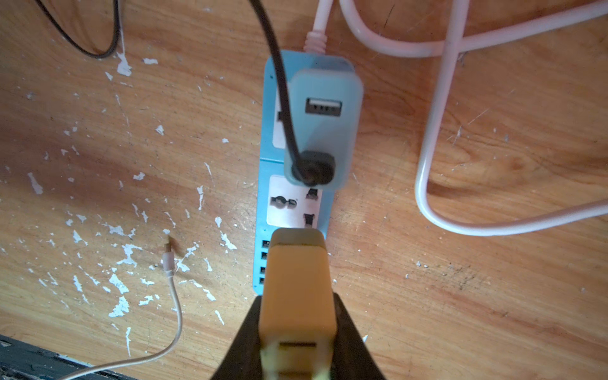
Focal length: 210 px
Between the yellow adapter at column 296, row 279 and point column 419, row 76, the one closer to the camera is the yellow adapter at column 296, row 279.
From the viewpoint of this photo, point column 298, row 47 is 0.135 m away.
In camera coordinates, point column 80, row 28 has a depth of 0.143 m.
